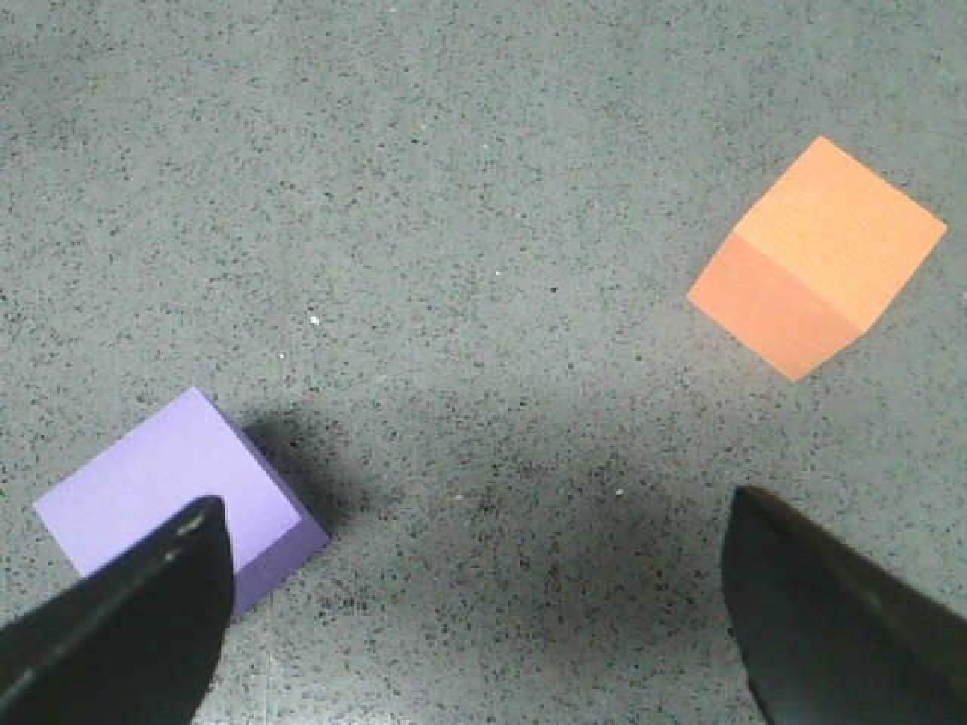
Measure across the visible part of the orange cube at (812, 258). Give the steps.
True size: about 5.9 cm
Edges: (751, 210), (881, 312)
Size in pixels = sqrt((881 - 751)^2 + (312 - 210)^2) = 165 px
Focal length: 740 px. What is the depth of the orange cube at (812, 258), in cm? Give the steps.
Distance from the camera = focal length * true size / size in pixels = 740 * 5.9 / 165 = 26.5 cm
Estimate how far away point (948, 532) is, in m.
0.306
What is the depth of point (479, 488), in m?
0.304
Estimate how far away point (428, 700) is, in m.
0.277
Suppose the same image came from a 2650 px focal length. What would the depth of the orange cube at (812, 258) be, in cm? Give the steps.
Distance from the camera = focal length * true size / size in pixels = 2650 * 5.9 / 165 = 94.8 cm
